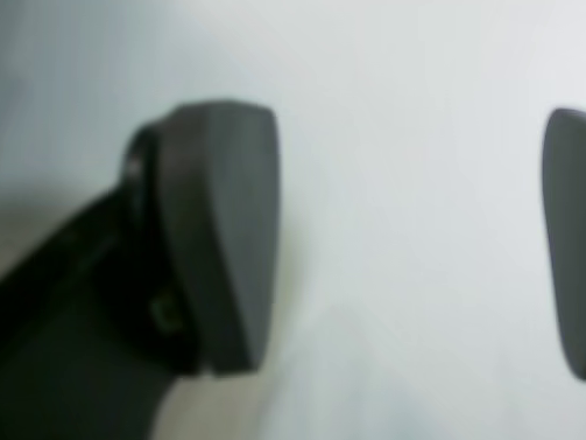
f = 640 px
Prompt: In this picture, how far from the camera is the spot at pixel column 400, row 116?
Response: about 16.6 centimeters

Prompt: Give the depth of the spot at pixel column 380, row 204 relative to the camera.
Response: about 16.4 centimeters

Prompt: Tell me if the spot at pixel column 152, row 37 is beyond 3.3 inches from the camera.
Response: yes

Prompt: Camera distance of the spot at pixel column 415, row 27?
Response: about 16.8 centimeters

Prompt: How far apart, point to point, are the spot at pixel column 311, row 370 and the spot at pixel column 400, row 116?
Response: about 6.9 centimeters

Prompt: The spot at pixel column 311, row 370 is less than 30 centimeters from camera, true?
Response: yes

